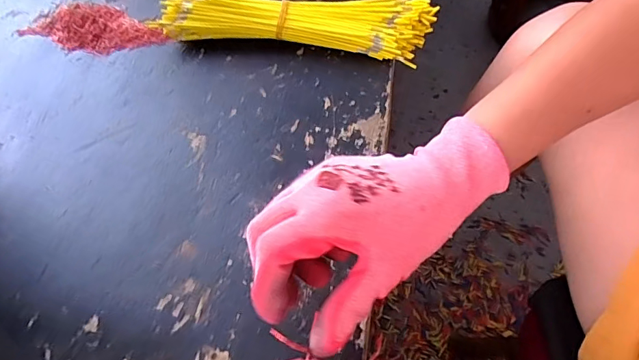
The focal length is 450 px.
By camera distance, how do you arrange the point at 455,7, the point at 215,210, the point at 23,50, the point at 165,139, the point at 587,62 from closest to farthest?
the point at 587,62, the point at 215,210, the point at 165,139, the point at 23,50, the point at 455,7

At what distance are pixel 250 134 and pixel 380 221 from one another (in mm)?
200

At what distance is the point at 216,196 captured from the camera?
37.2 cm

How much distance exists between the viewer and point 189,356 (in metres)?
0.313

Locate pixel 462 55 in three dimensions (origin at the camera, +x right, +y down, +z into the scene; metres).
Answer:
(0.369, -0.322, 1.117)

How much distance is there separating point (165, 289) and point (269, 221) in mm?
143

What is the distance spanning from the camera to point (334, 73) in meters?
0.418

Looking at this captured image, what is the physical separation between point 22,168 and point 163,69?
148 millimetres

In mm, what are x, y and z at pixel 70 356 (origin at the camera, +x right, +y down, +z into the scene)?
(-169, 121, 324)

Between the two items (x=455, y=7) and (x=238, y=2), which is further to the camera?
(x=455, y=7)

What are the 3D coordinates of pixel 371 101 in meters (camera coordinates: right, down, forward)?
(0.047, -0.070, 0.396)

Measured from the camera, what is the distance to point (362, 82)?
40.8cm

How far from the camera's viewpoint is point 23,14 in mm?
499

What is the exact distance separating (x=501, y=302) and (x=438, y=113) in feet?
1.467

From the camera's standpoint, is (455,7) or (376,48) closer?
(376,48)

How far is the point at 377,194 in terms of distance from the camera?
0.232m

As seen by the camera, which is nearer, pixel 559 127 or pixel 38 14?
pixel 559 127

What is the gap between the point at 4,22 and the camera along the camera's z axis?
496mm

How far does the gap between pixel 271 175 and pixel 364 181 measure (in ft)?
0.492

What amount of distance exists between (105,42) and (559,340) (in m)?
0.551

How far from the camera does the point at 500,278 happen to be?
33.42 inches

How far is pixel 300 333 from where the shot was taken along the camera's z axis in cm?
30.9

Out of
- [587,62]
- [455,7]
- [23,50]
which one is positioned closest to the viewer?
[587,62]
